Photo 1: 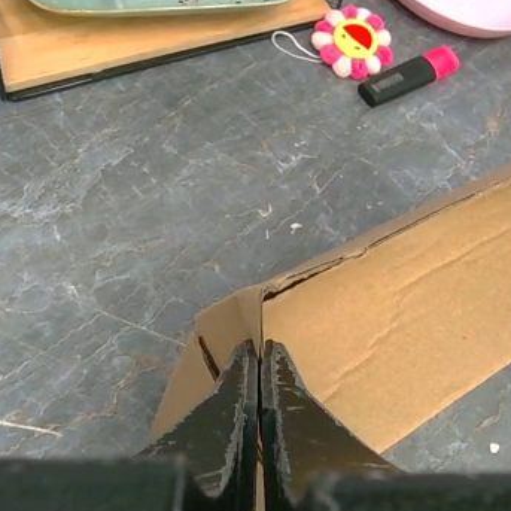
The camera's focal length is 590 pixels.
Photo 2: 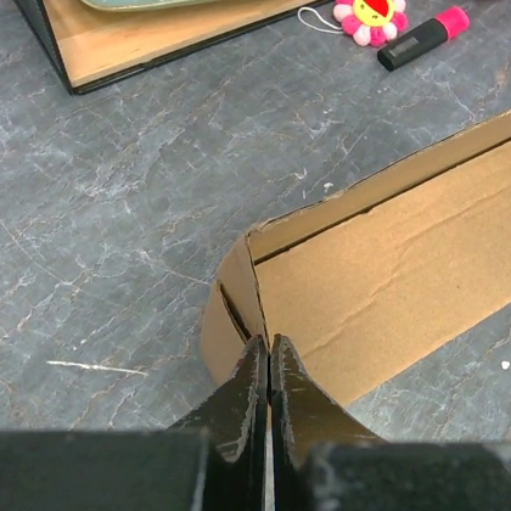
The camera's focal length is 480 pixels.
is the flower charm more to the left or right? Right.
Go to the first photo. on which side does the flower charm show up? Right.
